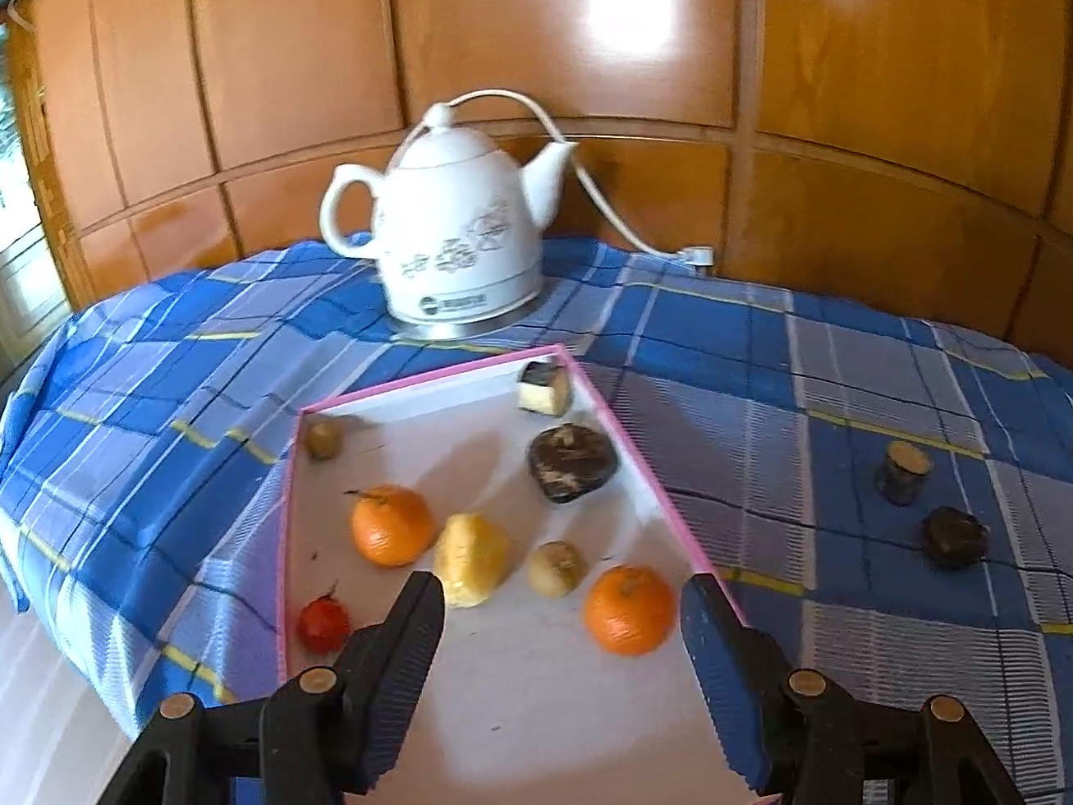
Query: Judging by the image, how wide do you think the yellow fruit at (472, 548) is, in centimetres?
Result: 3.6cm.
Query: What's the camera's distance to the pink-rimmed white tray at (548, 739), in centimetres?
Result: 18.1cm.
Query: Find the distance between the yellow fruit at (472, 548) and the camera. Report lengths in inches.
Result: 8.7in.
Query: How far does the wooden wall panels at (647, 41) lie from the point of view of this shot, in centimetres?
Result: 37.4cm.
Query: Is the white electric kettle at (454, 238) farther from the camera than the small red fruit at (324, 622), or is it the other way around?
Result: The white electric kettle.
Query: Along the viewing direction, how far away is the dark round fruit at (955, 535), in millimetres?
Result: 224mm.
